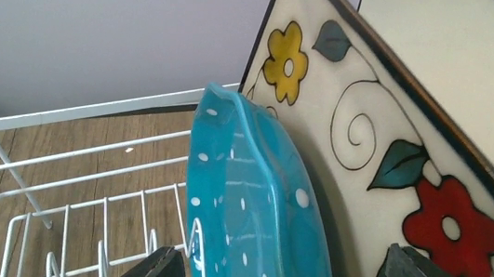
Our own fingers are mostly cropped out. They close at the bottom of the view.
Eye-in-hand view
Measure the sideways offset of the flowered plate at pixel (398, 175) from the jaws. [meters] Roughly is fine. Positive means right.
0.04
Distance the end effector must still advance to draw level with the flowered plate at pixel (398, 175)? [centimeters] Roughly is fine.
4
